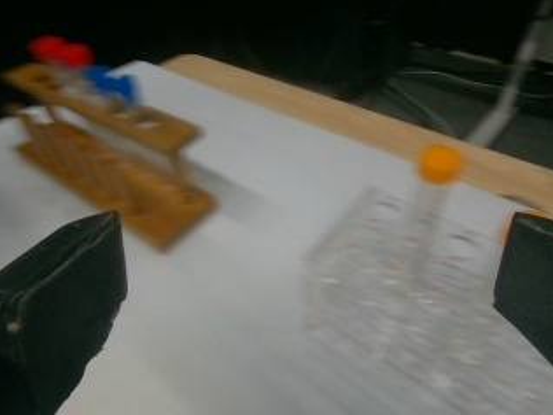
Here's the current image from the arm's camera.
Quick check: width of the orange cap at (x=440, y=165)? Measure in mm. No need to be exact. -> Around 20 millimeters across.
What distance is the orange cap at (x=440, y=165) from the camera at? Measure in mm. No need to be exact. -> Estimated at 186 millimeters.
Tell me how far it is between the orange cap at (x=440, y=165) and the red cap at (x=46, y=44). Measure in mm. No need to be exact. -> 309 millimeters
